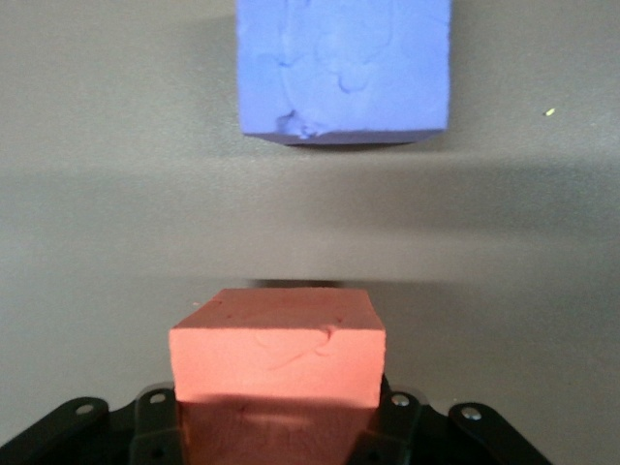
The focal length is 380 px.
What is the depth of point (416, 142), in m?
0.162
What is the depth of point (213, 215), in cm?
18.0
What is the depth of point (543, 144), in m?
0.155
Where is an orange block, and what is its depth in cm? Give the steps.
Position in the image: (278, 367)
Edges: (174, 376), (381, 376)
Apparent size = 381 − 174 = 207 px
Physical size ≈ 6.0 cm
Depth = focal length × physical size / apparent size = 380 × 6.0 / 207 = 11.0 cm
